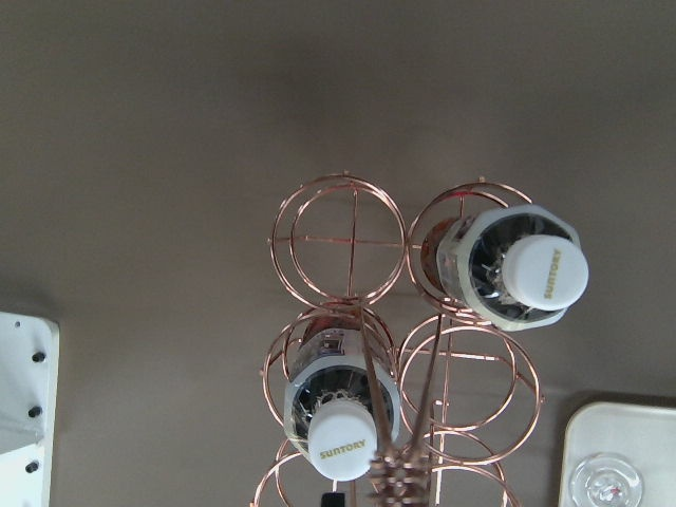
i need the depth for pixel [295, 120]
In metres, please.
0.46 metres.
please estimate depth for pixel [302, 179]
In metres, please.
0.46 metres.
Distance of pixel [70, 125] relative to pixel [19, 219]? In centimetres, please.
11 centimetres.
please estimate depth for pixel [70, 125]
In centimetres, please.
48 centimetres.
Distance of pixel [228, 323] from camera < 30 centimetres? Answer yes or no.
No.
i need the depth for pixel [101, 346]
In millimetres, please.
499 millimetres.
